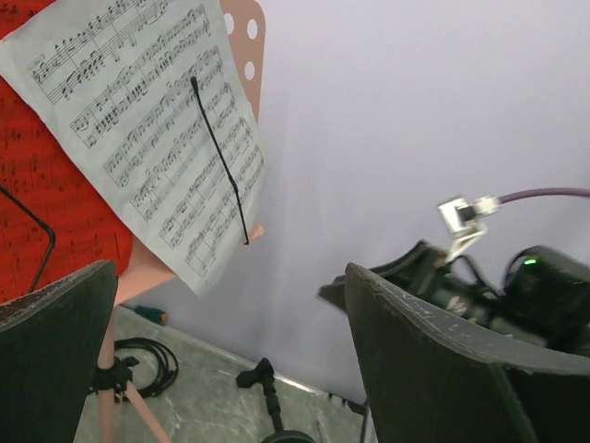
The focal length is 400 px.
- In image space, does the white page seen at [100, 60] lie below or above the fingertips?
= above
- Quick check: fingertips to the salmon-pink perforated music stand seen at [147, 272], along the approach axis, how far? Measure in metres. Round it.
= 0.12
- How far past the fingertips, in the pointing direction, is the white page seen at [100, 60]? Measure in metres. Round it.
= 0.20
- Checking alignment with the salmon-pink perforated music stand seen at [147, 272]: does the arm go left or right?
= left
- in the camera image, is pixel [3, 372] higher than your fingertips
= no
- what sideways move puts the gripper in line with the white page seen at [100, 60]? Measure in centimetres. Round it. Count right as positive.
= -10
